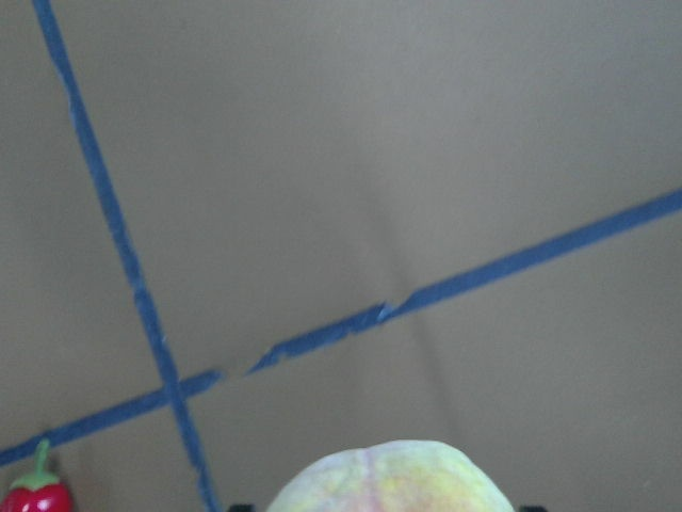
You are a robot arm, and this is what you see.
In this image, the depth of pixel (603,478) is roughly 247 mm.
The distance of pixel (538,298) from pixel (528,387) is about 46 mm.
Pixel (333,143) has a depth from the camera of 266 mm.
Seen from the camera, pixel (47,218) lies at a depth of 280 mm.
In camera coordinates, pixel (538,298) has a depth of 253 mm.
In this image, the depth of pixel (347,321) is roughly 262 mm.
